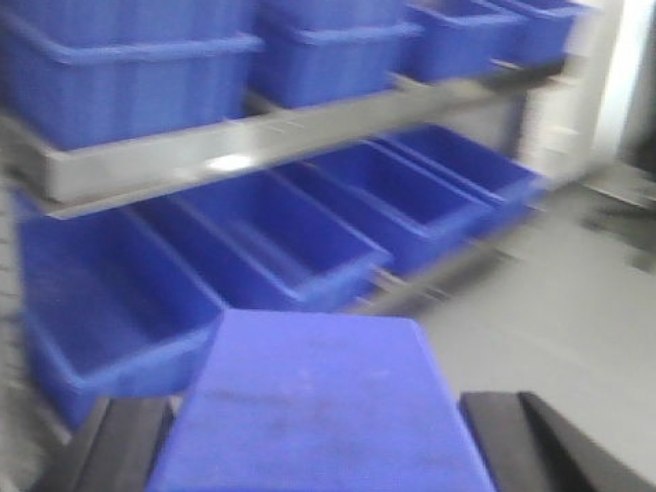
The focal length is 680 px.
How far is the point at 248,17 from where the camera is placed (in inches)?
41.02

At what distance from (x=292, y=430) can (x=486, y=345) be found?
6.520ft

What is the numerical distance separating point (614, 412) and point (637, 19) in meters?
1.789

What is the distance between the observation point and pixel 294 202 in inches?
69.50

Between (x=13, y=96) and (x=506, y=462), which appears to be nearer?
(x=506, y=462)

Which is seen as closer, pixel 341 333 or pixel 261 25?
pixel 341 333

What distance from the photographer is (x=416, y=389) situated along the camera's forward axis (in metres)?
0.103

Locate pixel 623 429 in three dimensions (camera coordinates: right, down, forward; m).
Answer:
(0.747, 0.465, 1.738)

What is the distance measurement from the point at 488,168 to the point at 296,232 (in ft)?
2.838

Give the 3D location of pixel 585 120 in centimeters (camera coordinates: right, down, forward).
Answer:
(110.7, -54.3, 297.2)

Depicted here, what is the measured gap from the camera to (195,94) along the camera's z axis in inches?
41.91

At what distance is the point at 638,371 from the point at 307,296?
111.7cm

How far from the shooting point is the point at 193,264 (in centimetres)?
154.8

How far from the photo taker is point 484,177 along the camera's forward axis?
2.310 meters

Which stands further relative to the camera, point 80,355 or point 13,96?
point 80,355

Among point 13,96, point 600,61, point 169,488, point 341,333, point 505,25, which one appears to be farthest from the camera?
point 600,61

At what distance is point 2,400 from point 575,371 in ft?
4.900

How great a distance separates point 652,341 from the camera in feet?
7.067

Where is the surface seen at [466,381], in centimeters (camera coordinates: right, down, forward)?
(37.3, 36.4, 183.0)

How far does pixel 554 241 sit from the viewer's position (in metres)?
2.781

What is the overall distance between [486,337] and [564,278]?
1.970 ft

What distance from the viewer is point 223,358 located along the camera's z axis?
0.356 feet

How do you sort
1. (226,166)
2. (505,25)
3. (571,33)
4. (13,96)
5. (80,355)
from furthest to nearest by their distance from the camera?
(571,33), (505,25), (80,355), (226,166), (13,96)
